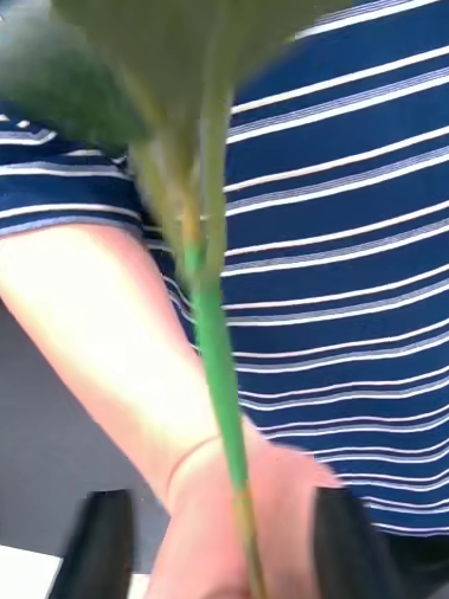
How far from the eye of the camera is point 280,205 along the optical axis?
0.273m

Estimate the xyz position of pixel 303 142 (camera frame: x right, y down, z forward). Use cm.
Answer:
(4.4, -8.7, 25.3)

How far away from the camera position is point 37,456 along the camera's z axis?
60.80 inches

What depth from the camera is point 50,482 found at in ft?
4.815

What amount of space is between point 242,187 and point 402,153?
0.299ft

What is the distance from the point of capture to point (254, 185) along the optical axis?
268mm

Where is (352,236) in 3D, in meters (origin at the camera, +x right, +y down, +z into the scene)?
(0.078, -0.039, 0.284)

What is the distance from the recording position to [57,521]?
1.372 metres

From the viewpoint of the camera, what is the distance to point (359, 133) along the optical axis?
9.85 inches

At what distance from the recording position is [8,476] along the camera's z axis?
151.0cm

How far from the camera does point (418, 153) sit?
25.7cm

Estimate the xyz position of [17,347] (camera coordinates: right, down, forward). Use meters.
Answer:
(-0.878, 0.202, 1.958)

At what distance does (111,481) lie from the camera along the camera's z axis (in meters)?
1.426
